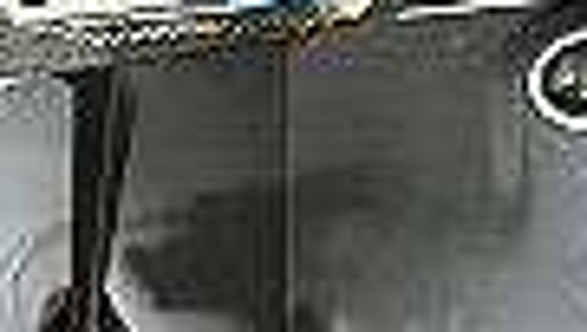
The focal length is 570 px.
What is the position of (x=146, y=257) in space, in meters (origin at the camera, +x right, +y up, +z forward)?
(-0.122, -0.076, 0.462)

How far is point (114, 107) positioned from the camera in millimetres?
502

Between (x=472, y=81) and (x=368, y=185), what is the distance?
0.295ft

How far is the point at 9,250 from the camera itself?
471 millimetres

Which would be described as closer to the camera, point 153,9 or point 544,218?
point 544,218

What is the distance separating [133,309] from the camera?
0.456m

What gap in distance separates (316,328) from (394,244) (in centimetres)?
7.6

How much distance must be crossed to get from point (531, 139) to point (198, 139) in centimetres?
24.3

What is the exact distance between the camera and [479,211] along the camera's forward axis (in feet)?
1.191

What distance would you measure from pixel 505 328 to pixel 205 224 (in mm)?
222

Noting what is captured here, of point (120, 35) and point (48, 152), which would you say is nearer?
point (48, 152)

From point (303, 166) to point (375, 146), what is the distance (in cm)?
4.9

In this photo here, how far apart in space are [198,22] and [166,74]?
146mm

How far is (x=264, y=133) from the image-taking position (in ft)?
1.483

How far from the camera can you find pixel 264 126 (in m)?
0.453

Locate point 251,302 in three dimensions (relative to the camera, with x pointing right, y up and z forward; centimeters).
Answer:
(-3.2, -10.3, 42.7)

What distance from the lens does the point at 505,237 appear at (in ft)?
1.173

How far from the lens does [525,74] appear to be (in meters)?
0.361

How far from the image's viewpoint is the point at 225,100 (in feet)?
1.541

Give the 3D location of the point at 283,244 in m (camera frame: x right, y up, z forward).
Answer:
(-0.008, -0.058, 0.427)

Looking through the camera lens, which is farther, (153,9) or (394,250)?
(153,9)
